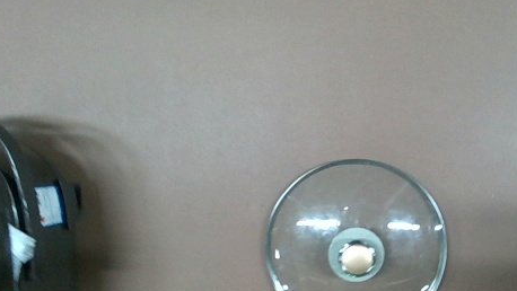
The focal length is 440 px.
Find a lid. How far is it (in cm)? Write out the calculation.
Position in the image: (358, 232)
Edge pixels: (266, 247), (446, 247)
Size in the image = 446 - 266 = 180 px
Physical size ≈ 24.1 cm
Depth = focal length × physical size / size in the image = 440 × 24.1 / 180 = 58.9 cm
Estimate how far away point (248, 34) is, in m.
0.572
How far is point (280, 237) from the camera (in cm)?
59.4
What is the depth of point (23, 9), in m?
0.584
